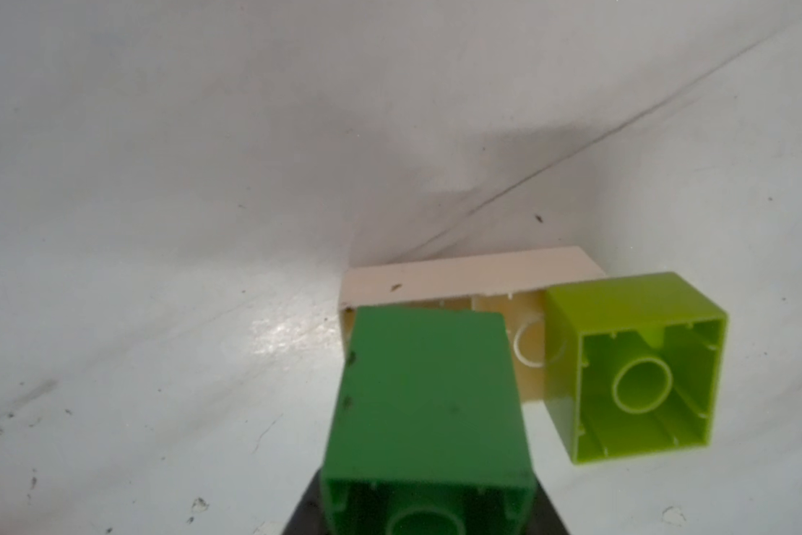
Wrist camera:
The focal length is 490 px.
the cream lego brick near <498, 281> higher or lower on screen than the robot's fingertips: higher
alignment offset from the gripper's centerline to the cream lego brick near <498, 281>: 0.017 metres right / 0.023 metres up
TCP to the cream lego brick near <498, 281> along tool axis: 0.035 metres
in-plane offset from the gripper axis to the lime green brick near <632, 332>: 0.044 metres right / 0.020 metres up
